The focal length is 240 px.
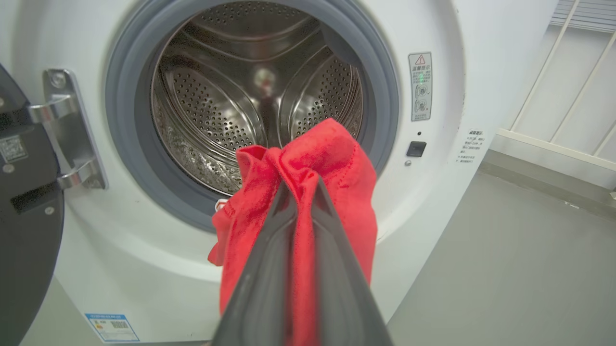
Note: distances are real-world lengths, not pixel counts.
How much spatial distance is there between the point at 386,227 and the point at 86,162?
41.0 cm

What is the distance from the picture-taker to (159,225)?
0.333 m

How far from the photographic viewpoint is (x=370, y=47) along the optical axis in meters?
0.246

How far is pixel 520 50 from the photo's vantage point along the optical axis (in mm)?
251

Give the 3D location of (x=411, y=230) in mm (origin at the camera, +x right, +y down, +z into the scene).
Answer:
(168, 103, 377)

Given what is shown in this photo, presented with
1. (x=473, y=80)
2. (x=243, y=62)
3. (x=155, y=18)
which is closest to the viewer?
(x=155, y=18)

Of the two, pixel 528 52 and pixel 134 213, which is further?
pixel 134 213

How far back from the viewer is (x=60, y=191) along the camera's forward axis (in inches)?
9.56

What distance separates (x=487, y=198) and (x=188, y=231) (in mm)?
1342

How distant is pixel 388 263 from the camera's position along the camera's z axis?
0.414 metres

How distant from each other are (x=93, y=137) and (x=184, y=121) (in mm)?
417

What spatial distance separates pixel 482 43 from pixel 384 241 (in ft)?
0.965

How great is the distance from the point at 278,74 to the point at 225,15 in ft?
0.579

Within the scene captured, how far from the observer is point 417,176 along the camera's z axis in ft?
1.125

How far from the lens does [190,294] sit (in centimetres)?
38.8

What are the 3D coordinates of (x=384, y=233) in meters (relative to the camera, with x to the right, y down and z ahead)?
(0.125, 0.108, 0.376)

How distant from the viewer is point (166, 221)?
332 mm

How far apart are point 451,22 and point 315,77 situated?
0.440 m

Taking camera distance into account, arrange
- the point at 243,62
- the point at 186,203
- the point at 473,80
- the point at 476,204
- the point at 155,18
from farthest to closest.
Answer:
1. the point at 476,204
2. the point at 243,62
3. the point at 186,203
4. the point at 473,80
5. the point at 155,18

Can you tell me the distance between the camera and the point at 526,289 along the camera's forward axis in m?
0.705

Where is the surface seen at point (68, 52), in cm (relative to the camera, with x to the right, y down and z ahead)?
(-23.1, -11.1, 21.7)

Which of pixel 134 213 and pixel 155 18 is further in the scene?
pixel 134 213

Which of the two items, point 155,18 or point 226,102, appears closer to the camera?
point 155,18
